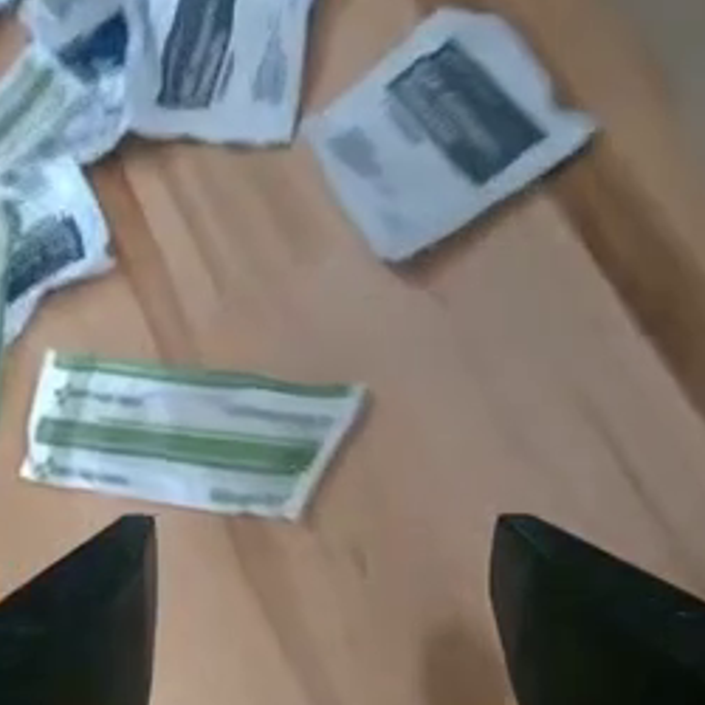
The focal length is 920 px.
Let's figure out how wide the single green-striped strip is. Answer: 3.3 centimeters
